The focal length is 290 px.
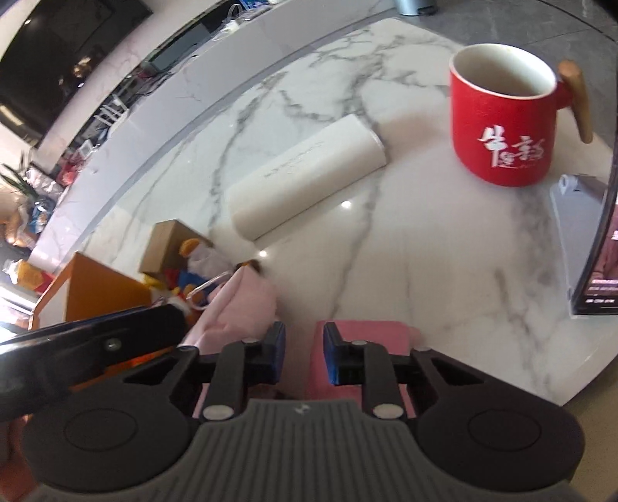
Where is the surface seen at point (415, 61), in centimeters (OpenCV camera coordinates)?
(15.0, -26.8, 30.1)

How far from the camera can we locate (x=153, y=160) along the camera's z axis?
1.541 metres

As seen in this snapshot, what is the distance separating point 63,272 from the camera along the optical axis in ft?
0.879

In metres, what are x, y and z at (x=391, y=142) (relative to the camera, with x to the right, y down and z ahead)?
(0.086, -0.118, 0.265)

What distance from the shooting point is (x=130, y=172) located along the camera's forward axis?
160.3cm

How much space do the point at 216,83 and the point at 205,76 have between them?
3.23 inches

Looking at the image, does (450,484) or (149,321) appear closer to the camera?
(450,484)

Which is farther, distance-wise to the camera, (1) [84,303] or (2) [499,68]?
(1) [84,303]

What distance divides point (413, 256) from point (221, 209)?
23.2 centimetres

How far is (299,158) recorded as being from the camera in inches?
10.48

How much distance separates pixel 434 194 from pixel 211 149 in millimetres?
341

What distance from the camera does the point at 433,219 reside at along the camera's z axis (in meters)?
0.215

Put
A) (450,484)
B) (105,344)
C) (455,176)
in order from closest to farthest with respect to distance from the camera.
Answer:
(450,484), (105,344), (455,176)

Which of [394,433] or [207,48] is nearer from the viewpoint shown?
[394,433]

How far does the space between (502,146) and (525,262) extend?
0.278ft

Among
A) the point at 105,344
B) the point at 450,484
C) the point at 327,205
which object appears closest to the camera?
the point at 450,484

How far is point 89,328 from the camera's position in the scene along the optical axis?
0.091 meters

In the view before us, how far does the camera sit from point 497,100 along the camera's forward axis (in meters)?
0.128

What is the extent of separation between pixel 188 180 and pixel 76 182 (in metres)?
1.794

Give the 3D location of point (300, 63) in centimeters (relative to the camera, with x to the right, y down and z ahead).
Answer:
(-0.8, -34.0, 41.9)

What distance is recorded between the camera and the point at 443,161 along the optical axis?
23.0 centimetres

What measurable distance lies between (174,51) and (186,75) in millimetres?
363

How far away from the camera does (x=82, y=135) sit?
1453 millimetres
